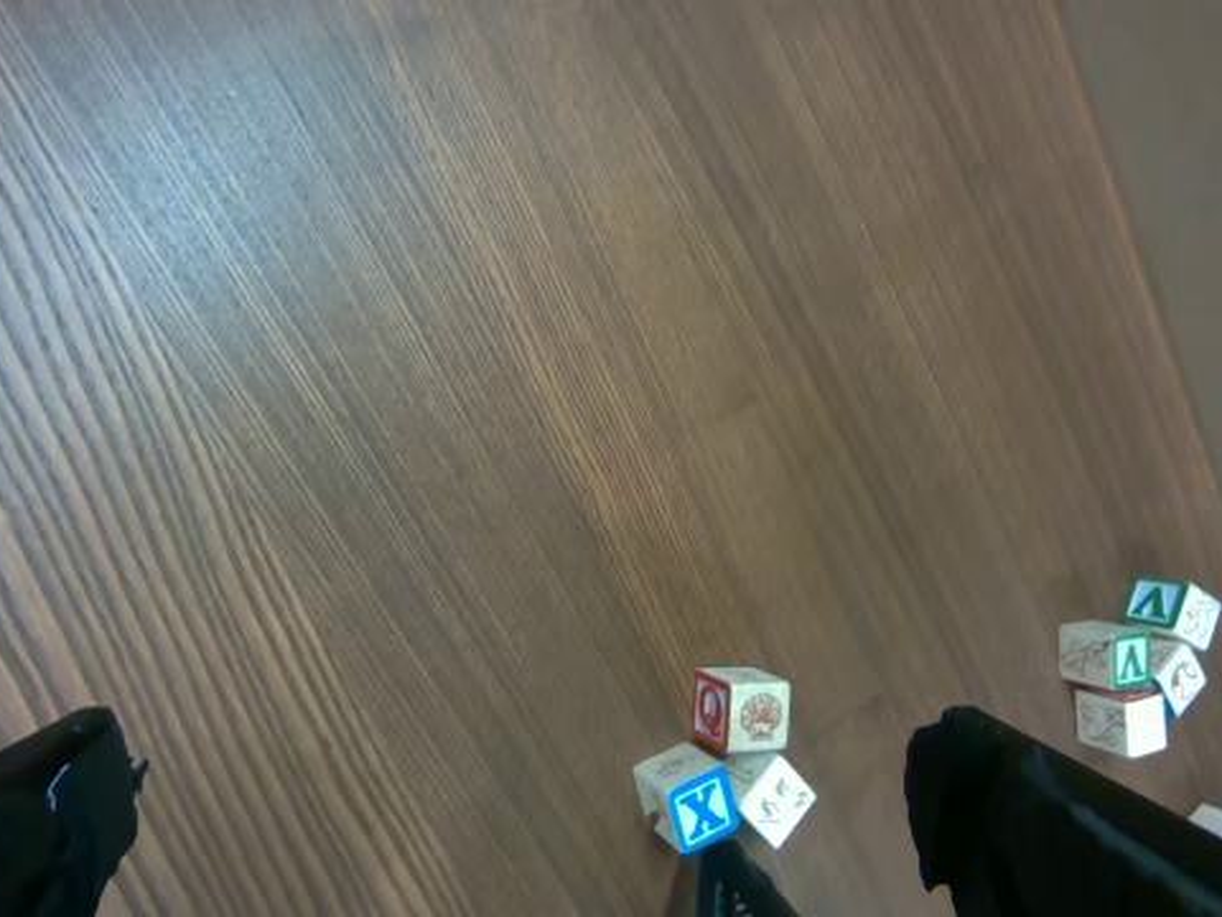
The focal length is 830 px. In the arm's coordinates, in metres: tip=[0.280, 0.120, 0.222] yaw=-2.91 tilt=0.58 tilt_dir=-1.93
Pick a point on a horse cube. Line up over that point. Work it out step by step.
Horse cube: at (681, 778)
Spot straight below the gripper: (317, 558)
Gap right in the image ~ 0.145 m
Gap up in the image ~ -0.094 m
Image right, in the arm's axes = (cos(yaw), sin(yaw)) = (cos(-2.91), sin(-2.91)) = (-0.973, -0.230)
Image up, in the arm's axes = (-sin(yaw), cos(yaw)) = (0.230, -0.973)
Move = gap right * image right + gap up * image up = 0.145 * (-0.973, -0.230) + (-0.094) * (0.230, -0.973) = (-0.163, 0.058) m
New position = tip + move = (0.280, 0.120) + (-0.163, 0.058) = (0.117, 0.178) m
Distance to move = sqrt((-0.163)**2 + 0.058**2) = 0.173 m
Lined up before the move (within 0.02 m)? 0.173 >= 0.02, so no
